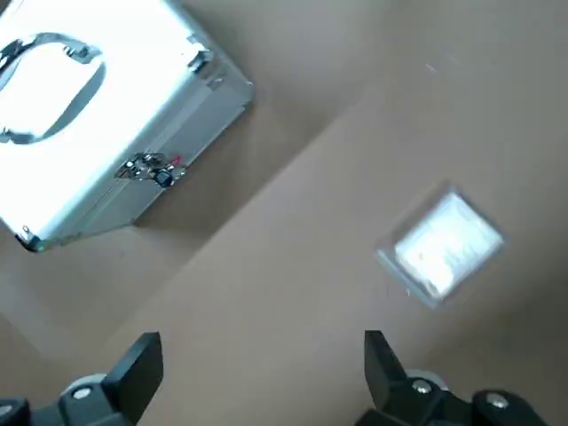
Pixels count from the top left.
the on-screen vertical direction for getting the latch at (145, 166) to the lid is up
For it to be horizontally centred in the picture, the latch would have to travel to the right.
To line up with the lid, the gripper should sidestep left.
